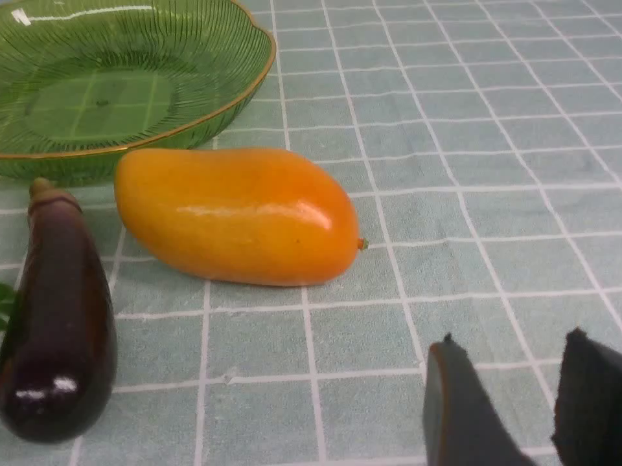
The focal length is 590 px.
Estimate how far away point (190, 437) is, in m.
0.23
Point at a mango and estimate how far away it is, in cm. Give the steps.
Location: (238, 214)
Edges: (120, 217), (356, 217)
Span in the image = 356 - 120 = 236 px
Physical span ≈ 10.9 cm
Distance = focal length · physical span / span in the image = 590 · 10.9 / 236 = 27.2 cm
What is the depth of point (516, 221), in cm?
32.4
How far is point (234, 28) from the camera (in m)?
0.44
